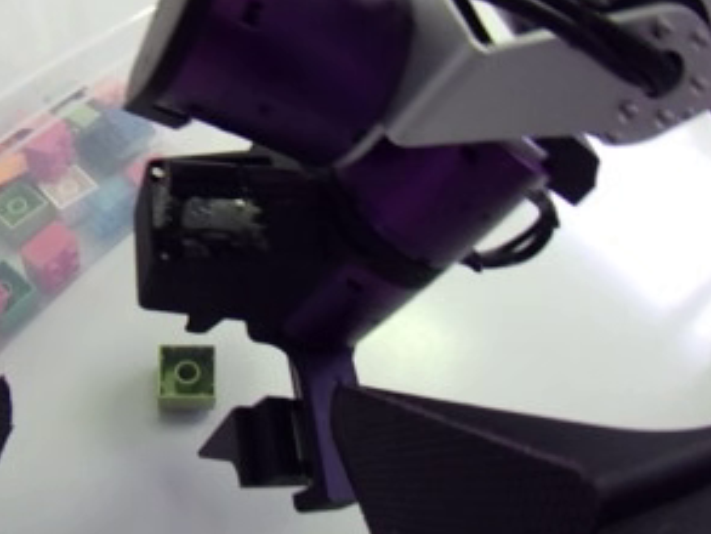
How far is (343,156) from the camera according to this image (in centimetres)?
14.0

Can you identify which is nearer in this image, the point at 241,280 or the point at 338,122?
the point at 338,122

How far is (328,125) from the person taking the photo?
0.129m

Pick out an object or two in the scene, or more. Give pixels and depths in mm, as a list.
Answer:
- green brick (190, 372): 288 mm

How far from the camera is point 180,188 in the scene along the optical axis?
6.10 inches

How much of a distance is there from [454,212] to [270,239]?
56mm

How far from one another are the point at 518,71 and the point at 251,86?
2.47 inches

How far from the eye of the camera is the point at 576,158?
0.572 feet

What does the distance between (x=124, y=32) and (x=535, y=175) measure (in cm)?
17.0

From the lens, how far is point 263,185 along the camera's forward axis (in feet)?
0.535

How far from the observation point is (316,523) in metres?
0.276

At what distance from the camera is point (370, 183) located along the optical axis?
0.160m

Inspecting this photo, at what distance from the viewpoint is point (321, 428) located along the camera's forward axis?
0.611ft

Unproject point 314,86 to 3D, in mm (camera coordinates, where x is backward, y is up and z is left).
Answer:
(-120, 41, 8)

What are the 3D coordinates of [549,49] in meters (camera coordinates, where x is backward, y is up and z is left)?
(-0.117, 0.048, -0.049)

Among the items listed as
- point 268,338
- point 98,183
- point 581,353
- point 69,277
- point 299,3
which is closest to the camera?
point 299,3

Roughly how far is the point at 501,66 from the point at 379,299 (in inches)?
3.56

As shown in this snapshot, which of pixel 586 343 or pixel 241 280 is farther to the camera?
pixel 586 343
